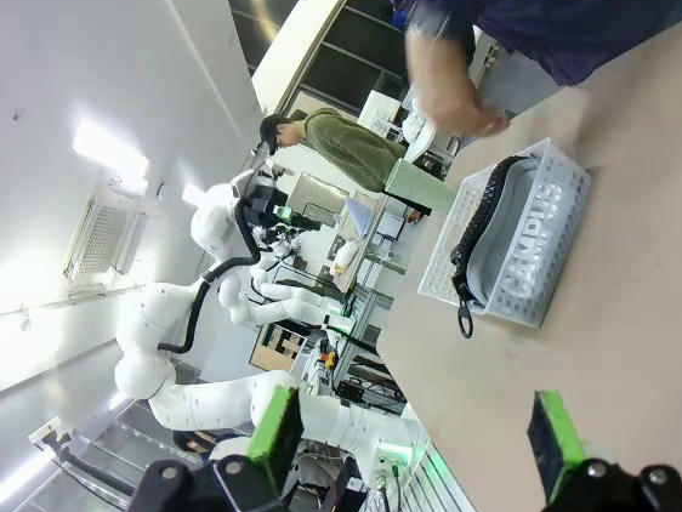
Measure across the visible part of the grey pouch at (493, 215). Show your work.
Actual size ≈ 18.5 cm
Edge pixels: (458, 304), (518, 157)
Size in the image = sqrt((518 - 458)^2 + (304 - 157)^2) = 159 px
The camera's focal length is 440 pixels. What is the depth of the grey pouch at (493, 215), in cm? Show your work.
Distance = focal length * actual size / size in the image = 440 * 18.5 / 159 = 51.2 cm
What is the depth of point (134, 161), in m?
2.53
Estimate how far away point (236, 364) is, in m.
4.54
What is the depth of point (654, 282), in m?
0.32
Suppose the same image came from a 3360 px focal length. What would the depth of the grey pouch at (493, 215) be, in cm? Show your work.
Distance = focal length * actual size / size in the image = 3360 * 18.5 / 159 = 390.9 cm
